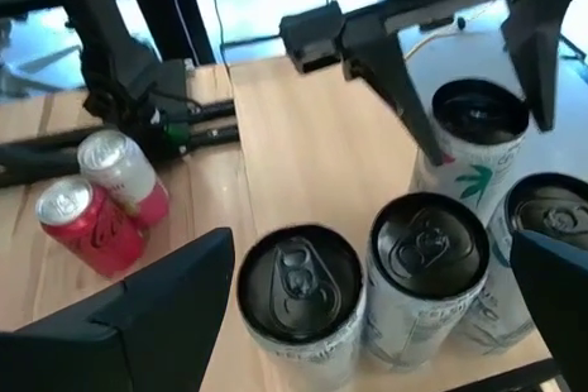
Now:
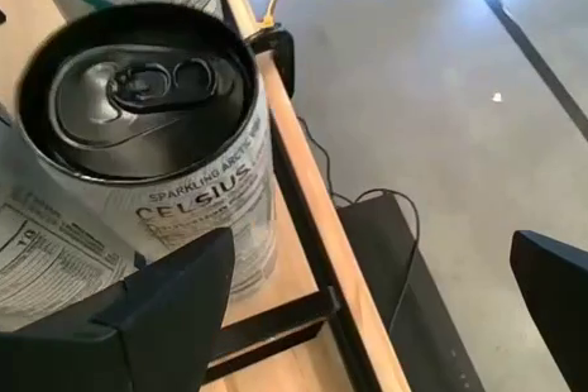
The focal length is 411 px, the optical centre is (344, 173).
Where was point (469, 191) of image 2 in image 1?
hidden
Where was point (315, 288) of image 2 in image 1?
[543, 352]
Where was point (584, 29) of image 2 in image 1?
out of view
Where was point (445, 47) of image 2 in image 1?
hidden
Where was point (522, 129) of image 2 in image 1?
out of view
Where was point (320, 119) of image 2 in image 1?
hidden
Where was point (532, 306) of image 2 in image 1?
on the gripper
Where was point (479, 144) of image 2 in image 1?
out of view
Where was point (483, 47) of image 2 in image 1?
out of view
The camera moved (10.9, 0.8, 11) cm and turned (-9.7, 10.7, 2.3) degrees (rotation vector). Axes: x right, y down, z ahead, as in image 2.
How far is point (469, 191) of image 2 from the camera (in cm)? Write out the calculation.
Same point in image 1: hidden, so can't triangulate
Estimated depth ≈ 142.3 cm
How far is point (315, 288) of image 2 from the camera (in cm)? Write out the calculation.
Same point in image 1: (543, 352)
Lens distortion: small
Without the rotation = (543, 352) rotated by (9.7, -10.7, -2.3) degrees = (452, 260)
Disparity in x = 452 - 315 = 137 px
Pixels from centre = 452 - 344 = 108 px
Depth = (focal length · move right - pixels from centre · move ahead) / disparity = (411 · 10.9 - 108 · 11) / 137 = (4479.9 - 1188) / 137 = 3291.9 / 137 = 24.0 cm
